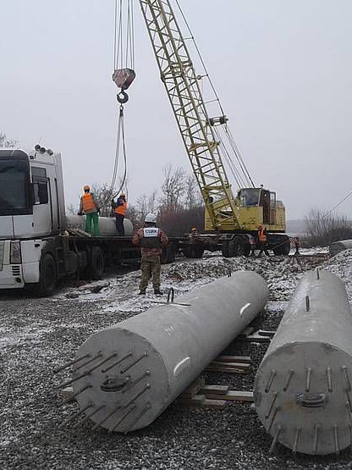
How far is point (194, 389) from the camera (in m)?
4.992
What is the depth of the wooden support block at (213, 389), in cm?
506.6
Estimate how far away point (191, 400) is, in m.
4.840
